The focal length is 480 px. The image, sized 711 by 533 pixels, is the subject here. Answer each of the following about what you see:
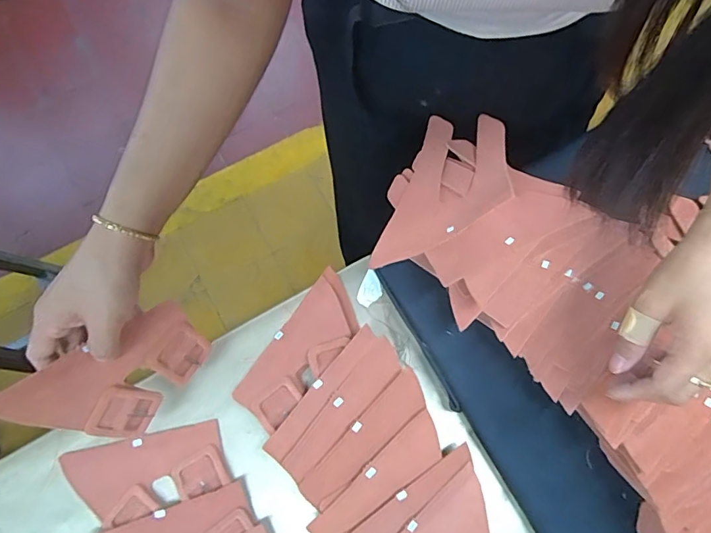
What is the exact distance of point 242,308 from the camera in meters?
1.282

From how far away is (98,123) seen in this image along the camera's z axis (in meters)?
1.579

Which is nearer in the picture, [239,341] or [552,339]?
[552,339]

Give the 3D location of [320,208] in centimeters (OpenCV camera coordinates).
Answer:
(-9.5, -16.4, 136.4)

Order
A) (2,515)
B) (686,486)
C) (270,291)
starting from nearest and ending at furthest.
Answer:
(686,486) → (2,515) → (270,291)

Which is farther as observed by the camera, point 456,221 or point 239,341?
point 239,341

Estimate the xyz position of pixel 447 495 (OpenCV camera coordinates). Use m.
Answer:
(0.083, 0.206, 0.421)

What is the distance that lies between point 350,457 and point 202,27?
0.376 metres

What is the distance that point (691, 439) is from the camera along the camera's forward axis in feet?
1.180

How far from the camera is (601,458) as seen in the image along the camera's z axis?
0.410 m

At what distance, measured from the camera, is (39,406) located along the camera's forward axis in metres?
0.390

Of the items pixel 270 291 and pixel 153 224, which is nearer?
pixel 153 224

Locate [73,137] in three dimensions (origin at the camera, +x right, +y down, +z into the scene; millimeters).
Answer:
(-864, -399, 1537)

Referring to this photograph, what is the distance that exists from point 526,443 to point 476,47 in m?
0.370

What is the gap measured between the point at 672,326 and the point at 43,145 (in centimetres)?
172.0

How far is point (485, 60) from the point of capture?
1.436ft

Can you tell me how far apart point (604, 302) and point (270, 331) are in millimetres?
328

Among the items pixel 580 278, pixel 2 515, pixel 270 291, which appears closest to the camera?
pixel 580 278

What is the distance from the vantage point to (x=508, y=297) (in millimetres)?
416

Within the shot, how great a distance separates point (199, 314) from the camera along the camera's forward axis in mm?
1248

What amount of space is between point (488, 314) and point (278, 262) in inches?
38.12

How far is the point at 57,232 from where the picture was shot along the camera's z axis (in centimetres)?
140.9

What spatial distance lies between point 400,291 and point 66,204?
1.339 metres
